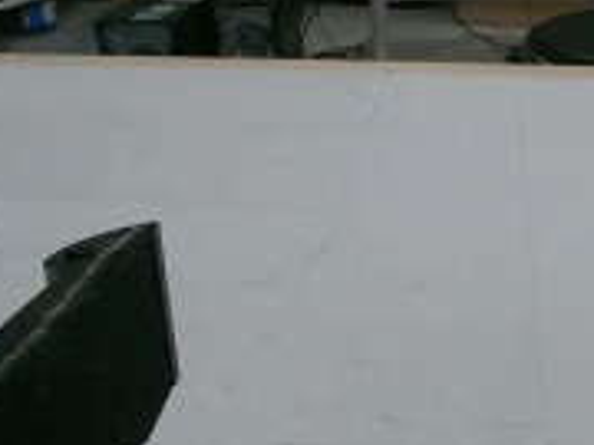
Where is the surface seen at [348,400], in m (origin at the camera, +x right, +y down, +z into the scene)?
(0.014, 0.048, 0.193)

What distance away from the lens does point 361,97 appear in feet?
1.223

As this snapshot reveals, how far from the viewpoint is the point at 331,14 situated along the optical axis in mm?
2774

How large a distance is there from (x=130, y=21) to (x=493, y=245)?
4.780 feet

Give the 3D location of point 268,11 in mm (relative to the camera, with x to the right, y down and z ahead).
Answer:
(-59, -494, 1709)

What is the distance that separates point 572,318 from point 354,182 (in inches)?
4.49

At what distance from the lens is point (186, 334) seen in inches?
8.82

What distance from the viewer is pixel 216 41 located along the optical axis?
1755mm

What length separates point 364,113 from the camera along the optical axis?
353 mm

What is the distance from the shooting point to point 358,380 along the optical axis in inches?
7.82

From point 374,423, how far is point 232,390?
4.1cm

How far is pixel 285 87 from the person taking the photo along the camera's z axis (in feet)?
1.288

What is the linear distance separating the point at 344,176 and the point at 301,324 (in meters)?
0.095

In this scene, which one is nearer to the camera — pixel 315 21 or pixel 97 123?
pixel 97 123

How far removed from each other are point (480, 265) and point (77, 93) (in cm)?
25.7

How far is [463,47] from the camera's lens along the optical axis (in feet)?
7.739

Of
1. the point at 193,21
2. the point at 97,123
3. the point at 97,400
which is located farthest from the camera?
the point at 193,21

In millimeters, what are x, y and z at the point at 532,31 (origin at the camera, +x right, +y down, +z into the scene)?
(389, -317, 1139)

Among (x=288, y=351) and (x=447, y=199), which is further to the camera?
(x=447, y=199)

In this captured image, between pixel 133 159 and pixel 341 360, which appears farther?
pixel 133 159

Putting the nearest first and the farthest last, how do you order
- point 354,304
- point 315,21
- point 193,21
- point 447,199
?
1. point 354,304
2. point 447,199
3. point 193,21
4. point 315,21

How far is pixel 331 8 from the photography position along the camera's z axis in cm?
283.7

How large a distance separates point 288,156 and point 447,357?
144 mm
